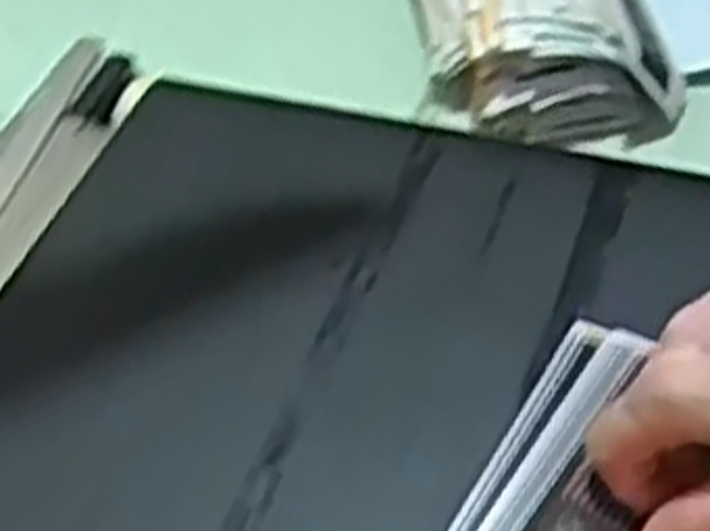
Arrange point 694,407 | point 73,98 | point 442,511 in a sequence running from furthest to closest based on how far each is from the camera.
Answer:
point 73,98
point 442,511
point 694,407

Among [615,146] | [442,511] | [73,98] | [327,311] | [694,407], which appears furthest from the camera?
[615,146]

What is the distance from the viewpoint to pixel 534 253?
602 mm

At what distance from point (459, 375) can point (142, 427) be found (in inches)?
4.95

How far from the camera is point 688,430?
0.466 metres

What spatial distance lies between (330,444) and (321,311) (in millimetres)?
68

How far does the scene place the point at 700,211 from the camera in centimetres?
62.8

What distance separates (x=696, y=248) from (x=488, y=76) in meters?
0.206

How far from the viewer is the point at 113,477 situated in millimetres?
566

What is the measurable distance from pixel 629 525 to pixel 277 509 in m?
0.127

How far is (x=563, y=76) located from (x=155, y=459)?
31.8 cm

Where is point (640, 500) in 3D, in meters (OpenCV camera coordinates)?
(0.099, 0.082, 0.503)

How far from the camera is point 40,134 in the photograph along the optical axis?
0.684 m

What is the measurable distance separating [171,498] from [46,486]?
47 mm

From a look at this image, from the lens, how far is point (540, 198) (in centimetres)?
61.9

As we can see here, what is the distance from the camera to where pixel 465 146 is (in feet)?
2.114

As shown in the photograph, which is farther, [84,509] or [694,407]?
[84,509]

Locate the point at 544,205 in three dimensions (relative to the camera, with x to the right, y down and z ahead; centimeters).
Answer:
(8.1, -2.6, 61.7)

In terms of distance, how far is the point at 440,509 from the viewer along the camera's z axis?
1.787ft

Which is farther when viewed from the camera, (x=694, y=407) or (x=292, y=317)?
(x=292, y=317)

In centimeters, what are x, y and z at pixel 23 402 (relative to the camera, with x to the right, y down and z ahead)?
(-12.7, 5.3, 57.9)

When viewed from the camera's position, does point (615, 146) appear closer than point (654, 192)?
No

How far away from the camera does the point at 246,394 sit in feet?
1.915
